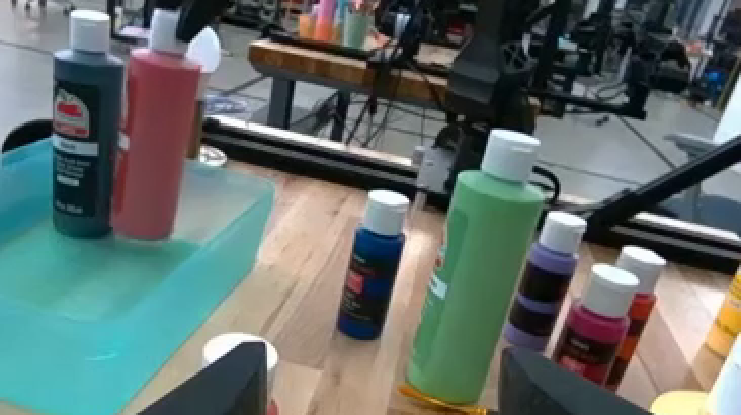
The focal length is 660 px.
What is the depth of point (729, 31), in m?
3.595
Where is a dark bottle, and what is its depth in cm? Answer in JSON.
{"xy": [84, 122], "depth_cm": 48.1}
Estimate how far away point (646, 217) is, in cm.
79.0
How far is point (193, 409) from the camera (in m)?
0.080
